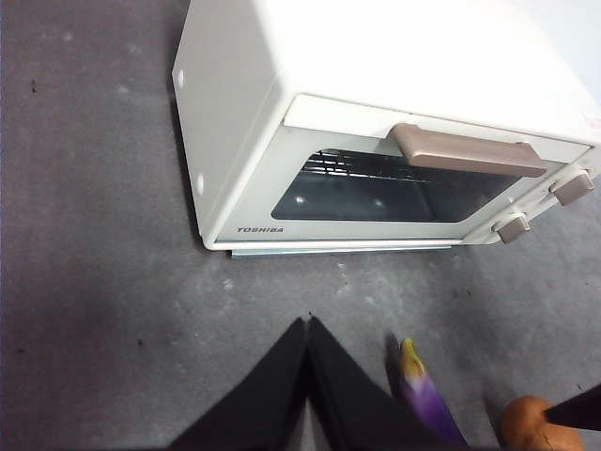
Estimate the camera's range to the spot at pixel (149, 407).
approximately 30 centimetres
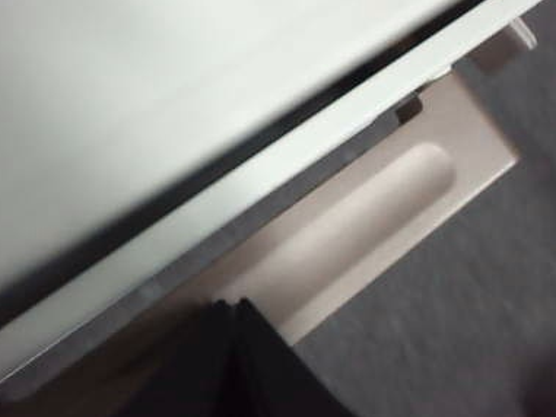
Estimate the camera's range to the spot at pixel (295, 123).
approximately 13 centimetres
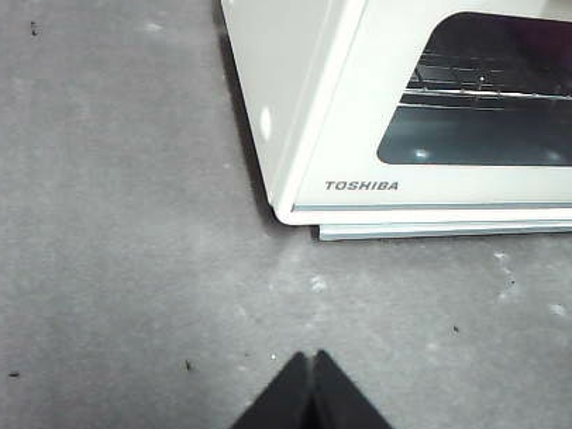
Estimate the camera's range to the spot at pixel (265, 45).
approximately 34 centimetres
